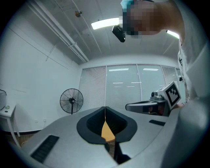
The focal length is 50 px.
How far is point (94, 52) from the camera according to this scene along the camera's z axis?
229.5cm

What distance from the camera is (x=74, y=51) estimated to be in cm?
153.2

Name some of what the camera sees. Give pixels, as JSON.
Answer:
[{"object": "ceiling strip light", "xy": [105, 23]}]

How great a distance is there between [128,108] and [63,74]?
2.161 m

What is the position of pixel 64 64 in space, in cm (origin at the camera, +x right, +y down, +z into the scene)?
(-155.6, -73.9, 154.2)

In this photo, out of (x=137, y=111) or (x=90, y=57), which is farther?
(x=90, y=57)

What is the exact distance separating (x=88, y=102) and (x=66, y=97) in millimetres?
772

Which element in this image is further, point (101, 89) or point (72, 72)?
point (72, 72)

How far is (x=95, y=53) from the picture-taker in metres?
2.248

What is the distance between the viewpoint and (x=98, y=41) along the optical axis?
6.379 feet

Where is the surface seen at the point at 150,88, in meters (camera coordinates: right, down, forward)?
(1.508, 0.176, 1.320)

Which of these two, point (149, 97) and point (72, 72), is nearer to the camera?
point (149, 97)

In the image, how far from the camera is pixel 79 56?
1.817 metres

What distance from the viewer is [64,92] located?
4.270 ft

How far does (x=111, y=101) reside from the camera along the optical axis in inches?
59.79

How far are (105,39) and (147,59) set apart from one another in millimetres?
2050

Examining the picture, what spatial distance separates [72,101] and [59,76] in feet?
3.212

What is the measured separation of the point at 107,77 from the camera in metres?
1.767
